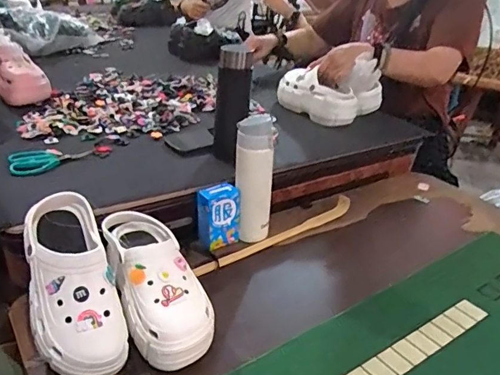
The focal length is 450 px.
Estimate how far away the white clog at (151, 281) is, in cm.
63.9
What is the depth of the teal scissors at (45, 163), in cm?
84.5
